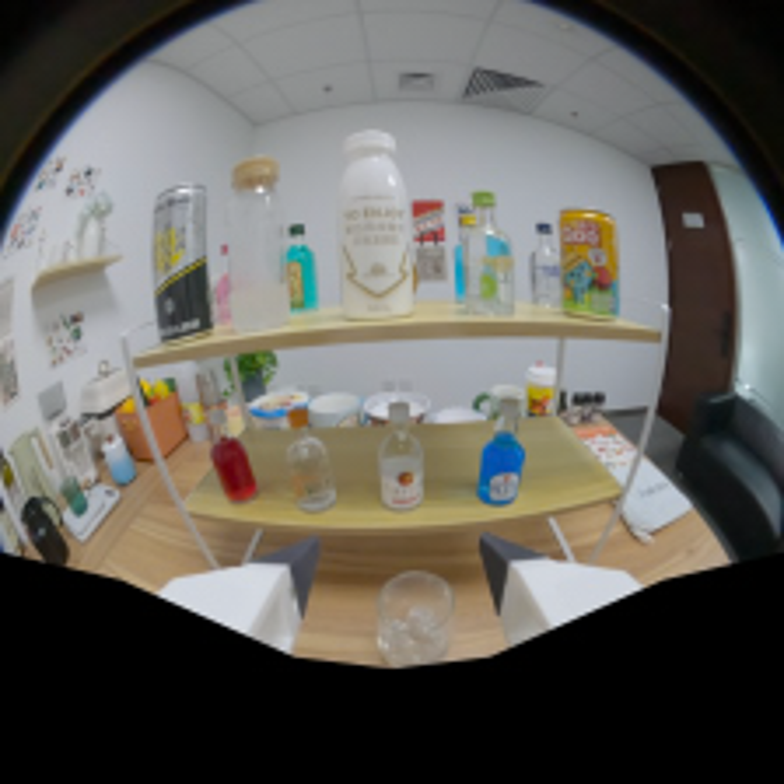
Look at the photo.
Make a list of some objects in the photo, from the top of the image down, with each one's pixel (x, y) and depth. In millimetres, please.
- orange yellow can: [586, 236], 177 mm
- frosted jar with lid: [257, 243], 187 mm
- white bottle: [372, 246], 185 mm
- teal bottle: [299, 257], 291 mm
- clear glass bottle: [488, 278], 196 mm
- clear glass bottle: [547, 288], 281 mm
- black silver can: [183, 306], 200 mm
- frosted jar with lid: [540, 379], 662 mm
- white bowl: [376, 411], 676 mm
- white bowl: [456, 414], 727 mm
- clear glass bottle: [400, 460], 248 mm
- clear glass bottle: [309, 463], 250 mm
- red liquid bottle: [232, 463], 259 mm
- blue liquid bottle: [502, 467], 245 mm
- wooden two-tier shelf: [561, 474], 291 mm
- clear drinking glass: [414, 607], 251 mm

